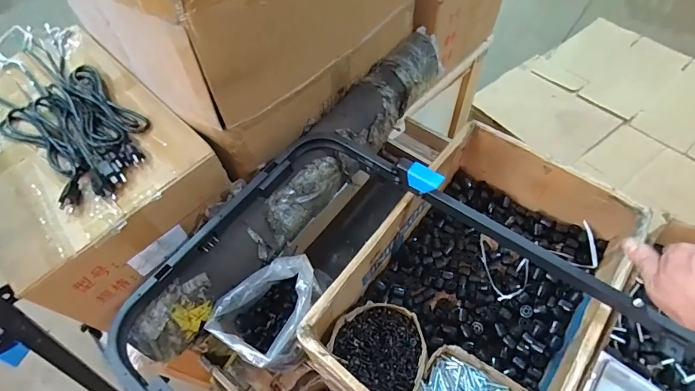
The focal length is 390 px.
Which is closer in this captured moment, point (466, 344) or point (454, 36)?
point (466, 344)

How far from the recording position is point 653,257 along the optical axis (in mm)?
443

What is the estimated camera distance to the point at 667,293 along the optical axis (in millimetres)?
407

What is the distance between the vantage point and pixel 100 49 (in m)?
0.80

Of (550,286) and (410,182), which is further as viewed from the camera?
(550,286)

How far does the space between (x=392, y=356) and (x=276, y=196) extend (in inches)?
13.04

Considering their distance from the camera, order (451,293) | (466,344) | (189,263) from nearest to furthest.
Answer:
(189,263) → (466,344) → (451,293)

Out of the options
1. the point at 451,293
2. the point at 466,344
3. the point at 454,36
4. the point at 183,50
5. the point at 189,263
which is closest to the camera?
the point at 183,50

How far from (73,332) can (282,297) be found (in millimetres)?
343

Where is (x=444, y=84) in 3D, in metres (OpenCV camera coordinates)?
(0.281, -0.323, 1.140)

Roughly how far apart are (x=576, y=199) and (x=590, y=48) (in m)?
1.67

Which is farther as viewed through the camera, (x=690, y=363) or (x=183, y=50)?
(x=690, y=363)

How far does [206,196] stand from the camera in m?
0.69

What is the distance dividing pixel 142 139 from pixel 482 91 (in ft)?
5.55

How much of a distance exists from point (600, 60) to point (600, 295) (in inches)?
71.82

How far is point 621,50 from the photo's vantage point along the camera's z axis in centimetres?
198.6

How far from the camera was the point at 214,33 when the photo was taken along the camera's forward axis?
1.741 feet

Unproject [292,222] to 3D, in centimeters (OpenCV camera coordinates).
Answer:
(-9.8, 4.8, 69.3)

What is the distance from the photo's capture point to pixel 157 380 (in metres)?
0.51

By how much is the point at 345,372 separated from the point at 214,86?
45.5cm

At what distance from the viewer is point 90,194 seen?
623mm

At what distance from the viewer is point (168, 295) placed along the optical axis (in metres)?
0.60

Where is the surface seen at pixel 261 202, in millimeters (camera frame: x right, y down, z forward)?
(-149, 12, 673)
